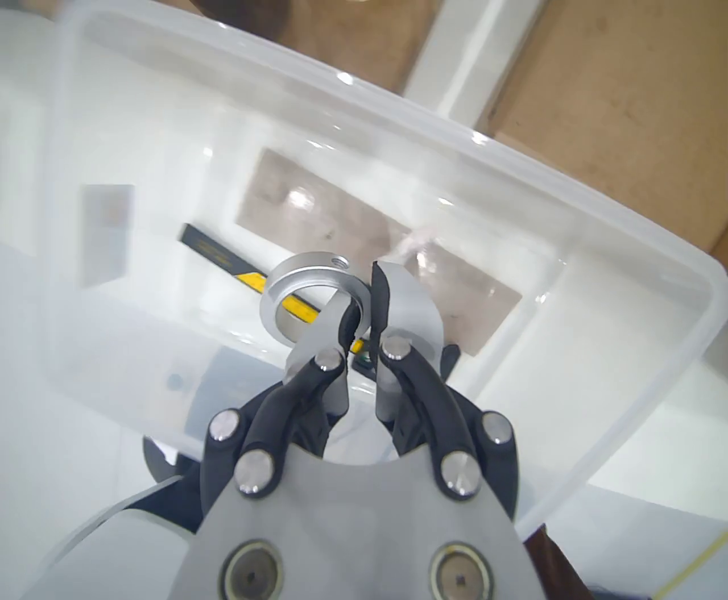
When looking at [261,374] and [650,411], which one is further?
[261,374]

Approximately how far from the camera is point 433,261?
0.199m

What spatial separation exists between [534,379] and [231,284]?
0.261 metres

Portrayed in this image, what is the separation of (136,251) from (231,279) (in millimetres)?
85

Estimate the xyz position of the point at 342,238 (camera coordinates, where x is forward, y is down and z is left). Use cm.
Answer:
(20.0, -3.7, 1.4)

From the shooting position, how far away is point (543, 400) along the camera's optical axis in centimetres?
22.7

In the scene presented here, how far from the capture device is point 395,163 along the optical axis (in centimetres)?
18.2

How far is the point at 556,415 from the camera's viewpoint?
230mm

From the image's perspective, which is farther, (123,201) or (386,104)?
(123,201)

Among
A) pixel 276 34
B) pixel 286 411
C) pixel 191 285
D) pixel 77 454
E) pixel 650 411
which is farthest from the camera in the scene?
pixel 77 454

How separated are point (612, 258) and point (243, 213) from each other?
0.889 feet

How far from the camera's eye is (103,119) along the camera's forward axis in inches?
7.48

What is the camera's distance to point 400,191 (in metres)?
0.187

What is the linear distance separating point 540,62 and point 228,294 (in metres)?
0.270

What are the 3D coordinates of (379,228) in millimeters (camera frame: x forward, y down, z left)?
(196, -44, -12)

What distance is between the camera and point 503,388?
22.6 centimetres

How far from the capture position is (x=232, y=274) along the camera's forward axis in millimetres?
205

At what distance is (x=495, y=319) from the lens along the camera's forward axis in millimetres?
209

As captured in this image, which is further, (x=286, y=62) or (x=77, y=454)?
(x=77, y=454)

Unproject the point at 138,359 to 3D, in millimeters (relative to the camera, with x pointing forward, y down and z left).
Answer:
(180, 48, 154)

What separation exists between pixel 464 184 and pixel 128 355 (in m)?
0.257

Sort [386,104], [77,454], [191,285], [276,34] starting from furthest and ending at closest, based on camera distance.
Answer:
1. [77,454]
2. [191,285]
3. [276,34]
4. [386,104]

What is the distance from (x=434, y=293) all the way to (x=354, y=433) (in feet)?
0.416
